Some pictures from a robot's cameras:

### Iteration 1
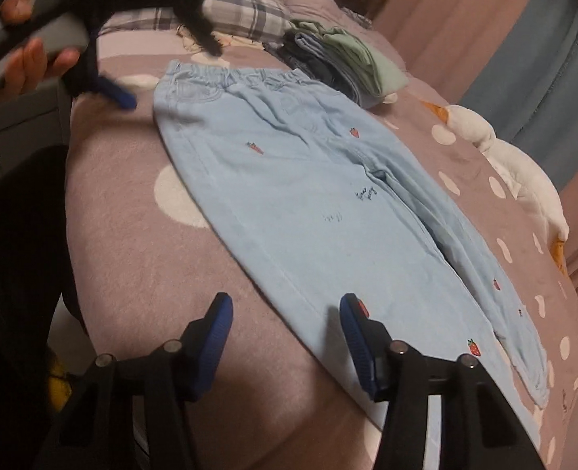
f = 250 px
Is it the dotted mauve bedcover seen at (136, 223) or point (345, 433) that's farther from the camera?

the dotted mauve bedcover seen at (136, 223)

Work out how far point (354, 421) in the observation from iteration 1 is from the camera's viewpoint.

9.8 centimetres


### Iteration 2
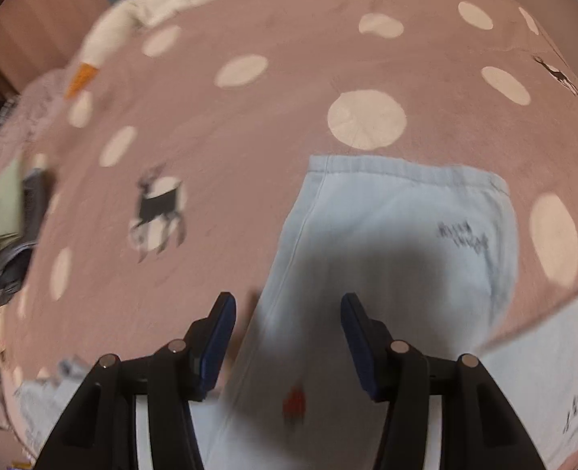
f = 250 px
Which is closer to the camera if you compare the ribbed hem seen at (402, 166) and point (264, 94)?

the ribbed hem seen at (402, 166)

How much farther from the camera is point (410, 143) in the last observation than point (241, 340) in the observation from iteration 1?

4.3 centimetres

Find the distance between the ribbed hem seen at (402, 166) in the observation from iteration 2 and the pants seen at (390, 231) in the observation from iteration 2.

4.5 centimetres


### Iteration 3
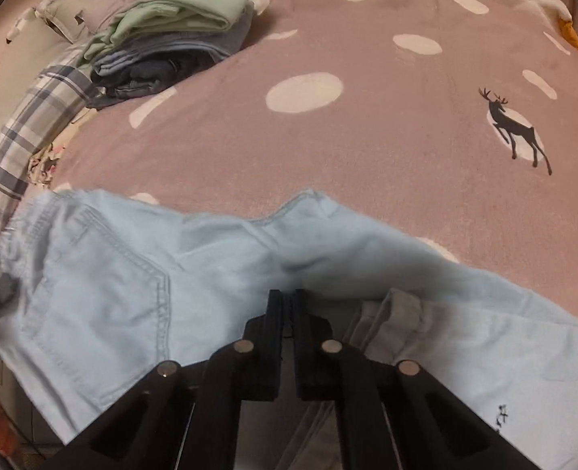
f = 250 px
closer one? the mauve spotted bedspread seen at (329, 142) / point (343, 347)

point (343, 347)

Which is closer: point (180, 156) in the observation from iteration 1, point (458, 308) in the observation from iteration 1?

point (180, 156) in the observation from iteration 1

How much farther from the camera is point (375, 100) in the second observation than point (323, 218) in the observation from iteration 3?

6.1 centimetres

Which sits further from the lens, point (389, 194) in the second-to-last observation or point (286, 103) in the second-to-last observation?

point (286, 103) in the second-to-last observation

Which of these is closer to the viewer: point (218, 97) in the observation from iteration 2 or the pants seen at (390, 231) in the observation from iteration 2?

the pants seen at (390, 231) in the observation from iteration 2

